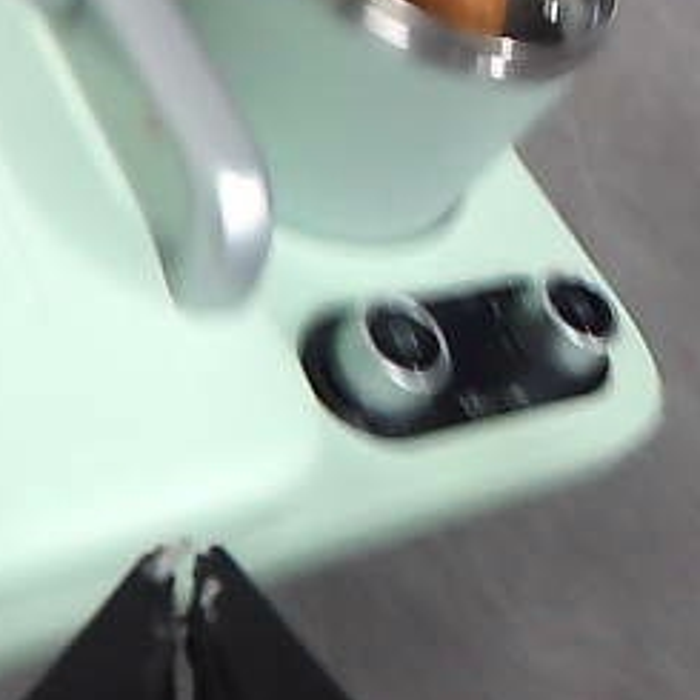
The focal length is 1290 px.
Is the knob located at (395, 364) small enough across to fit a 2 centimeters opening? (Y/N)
N
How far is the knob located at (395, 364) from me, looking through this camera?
38.7 centimeters
